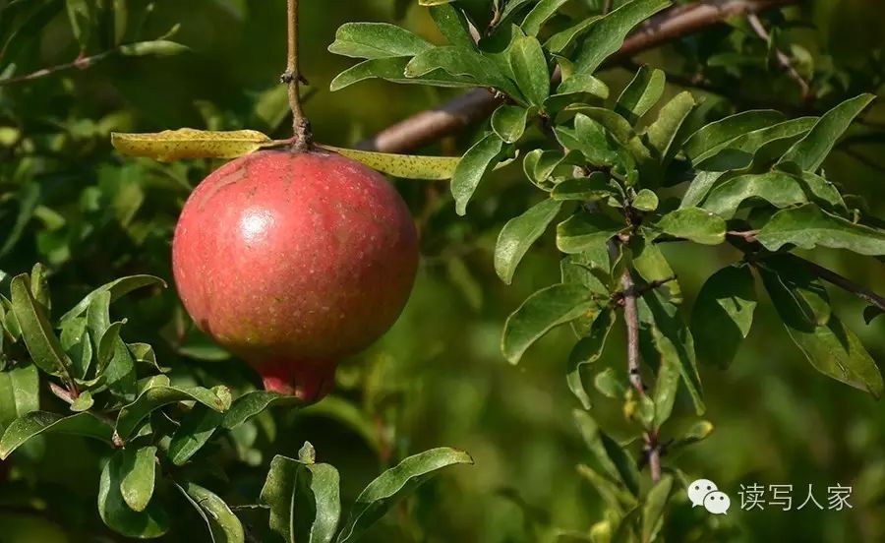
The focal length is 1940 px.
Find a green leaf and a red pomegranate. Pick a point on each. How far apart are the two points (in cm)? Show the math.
Green leaf: pixel (190, 144), depth: about 61.9 cm
Red pomegranate: pixel (294, 262), depth: about 58.3 cm
Gap in the image plane: about 5.2 cm
Depth gap = 61.9 - 58.3 = 3.6 cm
Straight-line distance = sqrt(gap in the image plane^2 + depth gap^2) = sqrt(5.2^2 + 3.6^2) = 6.3 cm
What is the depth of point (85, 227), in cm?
76.6
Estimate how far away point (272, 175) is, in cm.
59.3
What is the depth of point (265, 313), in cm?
58.9
